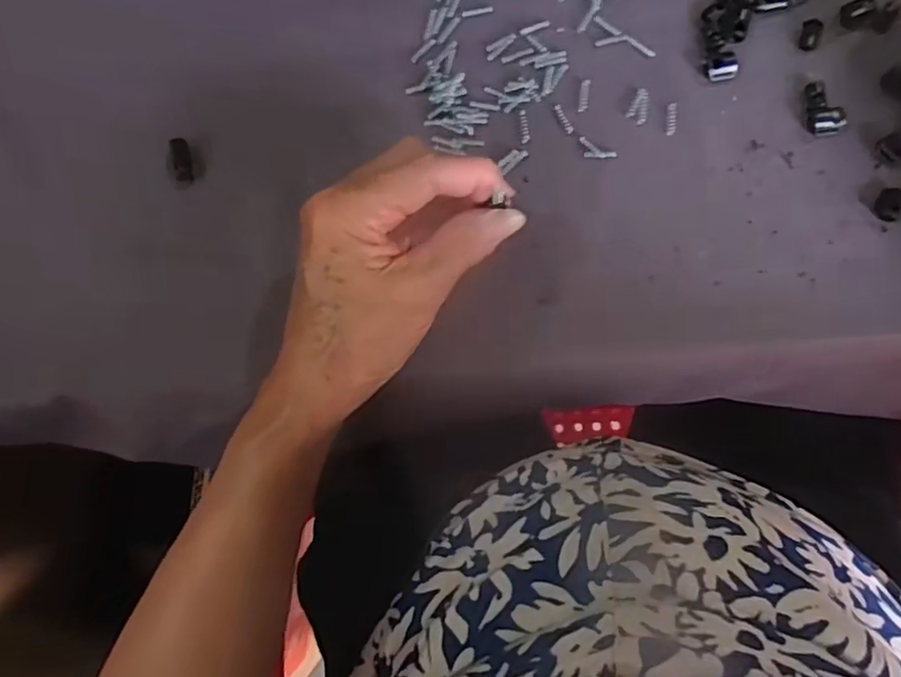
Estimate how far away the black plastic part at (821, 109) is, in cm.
30.6
